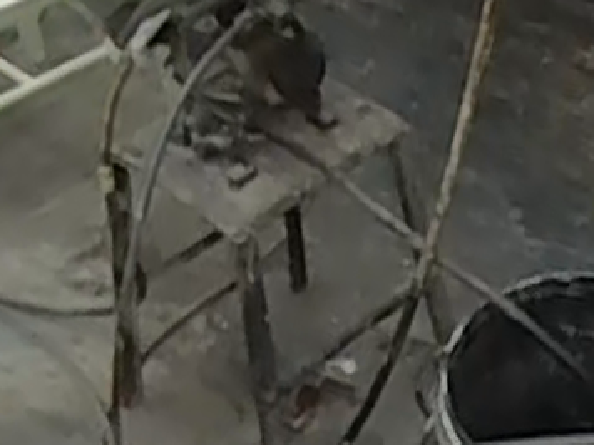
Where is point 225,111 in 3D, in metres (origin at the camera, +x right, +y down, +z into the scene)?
(-0.078, -0.121, 1.445)

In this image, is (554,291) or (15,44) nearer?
(554,291)

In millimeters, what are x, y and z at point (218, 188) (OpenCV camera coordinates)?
(-87, -38, 1488)

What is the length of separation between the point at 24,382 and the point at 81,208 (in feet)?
1.204

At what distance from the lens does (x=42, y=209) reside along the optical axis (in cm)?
212.2

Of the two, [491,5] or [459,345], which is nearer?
[491,5]

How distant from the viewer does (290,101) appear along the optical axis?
1.490 m

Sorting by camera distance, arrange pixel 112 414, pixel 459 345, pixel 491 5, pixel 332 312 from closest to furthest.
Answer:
pixel 491 5 < pixel 459 345 < pixel 112 414 < pixel 332 312

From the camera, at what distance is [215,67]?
1.412 m

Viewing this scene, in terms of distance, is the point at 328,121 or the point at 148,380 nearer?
the point at 328,121

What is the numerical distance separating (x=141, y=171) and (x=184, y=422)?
427mm

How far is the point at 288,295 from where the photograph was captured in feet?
6.318

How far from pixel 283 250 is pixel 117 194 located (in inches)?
13.79

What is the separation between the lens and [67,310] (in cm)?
202.1

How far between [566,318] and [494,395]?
0.450 feet

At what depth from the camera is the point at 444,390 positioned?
133.8 centimetres

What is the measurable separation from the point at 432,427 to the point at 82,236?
2.895 ft

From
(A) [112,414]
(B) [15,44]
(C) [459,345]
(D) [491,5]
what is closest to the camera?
(D) [491,5]

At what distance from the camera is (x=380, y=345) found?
1.827m

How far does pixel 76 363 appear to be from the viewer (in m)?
1.873

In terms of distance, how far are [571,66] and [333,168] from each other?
884 mm

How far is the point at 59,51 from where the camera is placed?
8.223ft

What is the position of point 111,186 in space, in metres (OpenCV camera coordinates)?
(-0.215, -0.042, 1.565)
